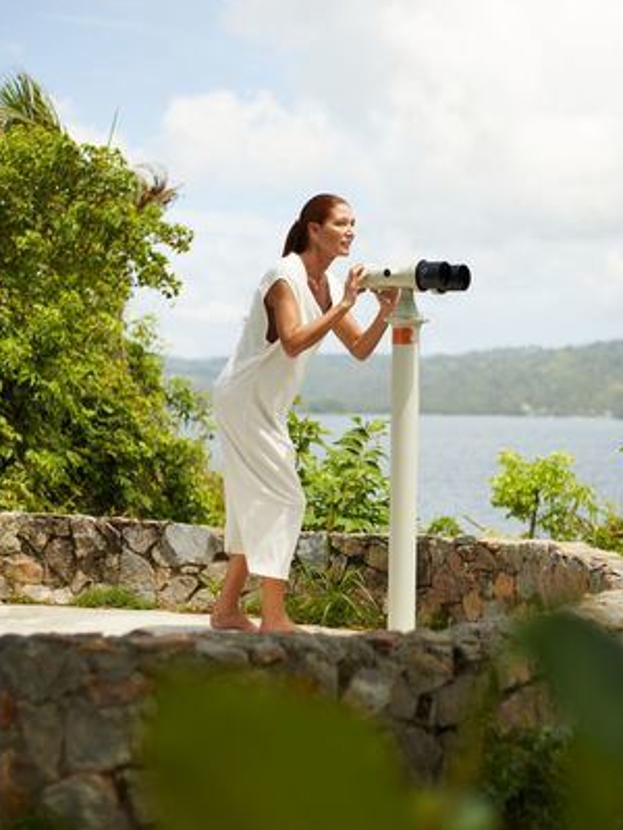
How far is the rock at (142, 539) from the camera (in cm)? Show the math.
Edges: (122, 537), (159, 537)
Actual span ≈ 22.1 cm
Apparent span = 159 - 122 = 37 px
Focal length ≈ 1290 px
Distance = focal length · actual span / apparent span = 1290 · 22.1 / 37 = 770.5 cm
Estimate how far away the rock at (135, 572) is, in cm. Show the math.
Edges: (124, 550), (152, 599)
Actual span ≈ 33.7 cm
Apparent span = √((152 - 124)² + (599 - 550)²) = 56 px
Distance = focal length · actual span / apparent span = 1290 · 33.7 / 56 = 776.3 cm
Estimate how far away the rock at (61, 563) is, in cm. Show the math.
Edges: (59, 534), (59, 587)
Actual span ≈ 31.5 cm
Apparent span = 587 - 534 = 53 px
Distance = focal length · actual span / apparent span = 1290 · 31.5 / 53 = 766.7 cm
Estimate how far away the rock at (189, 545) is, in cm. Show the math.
Edges: (158, 547), (220, 547)
Actual span ≈ 37.4 cm
Apparent span = 220 - 158 = 62 px
Distance = focal length · actual span / apparent span = 1290 · 37.4 / 62 = 778.2 cm
